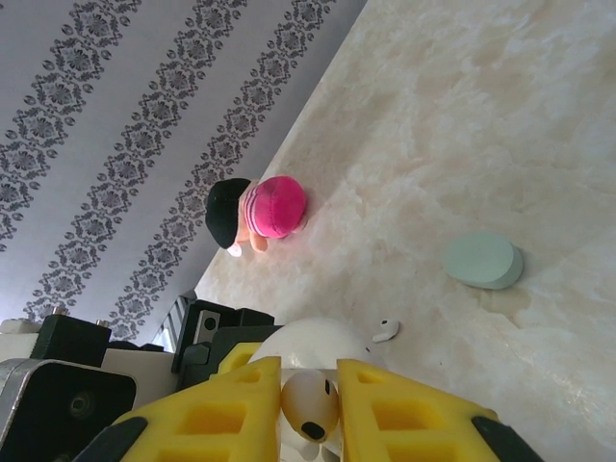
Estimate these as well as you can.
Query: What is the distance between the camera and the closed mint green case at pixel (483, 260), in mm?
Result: 288mm
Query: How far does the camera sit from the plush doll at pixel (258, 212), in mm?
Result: 525mm
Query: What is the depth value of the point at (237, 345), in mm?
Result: 145mm
